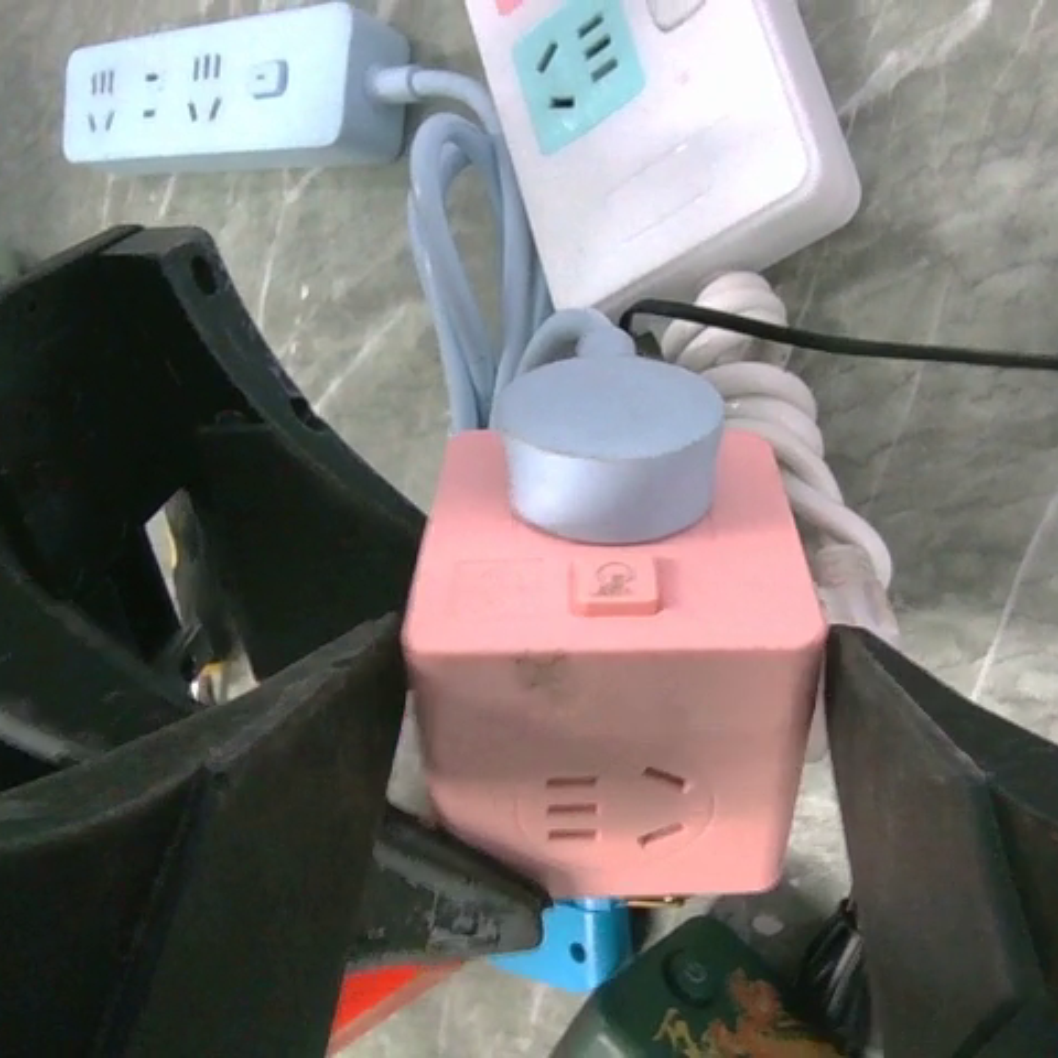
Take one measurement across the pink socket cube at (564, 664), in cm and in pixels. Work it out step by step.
Real size ≈ 5.7 cm
Edges: (408, 664), (821, 664)
Size in the image = 821 - 408 = 413 px
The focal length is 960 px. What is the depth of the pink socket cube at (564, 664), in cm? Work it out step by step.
Depth = focal length × real size / size in the image = 960 × 5.7 / 413 = 13.2 cm
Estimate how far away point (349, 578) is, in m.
0.201
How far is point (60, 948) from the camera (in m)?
0.062
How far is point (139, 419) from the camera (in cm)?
18.1
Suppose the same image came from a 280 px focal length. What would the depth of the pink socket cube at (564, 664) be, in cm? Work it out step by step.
Depth = focal length × real size / size in the image = 280 × 5.7 / 413 = 3.9 cm
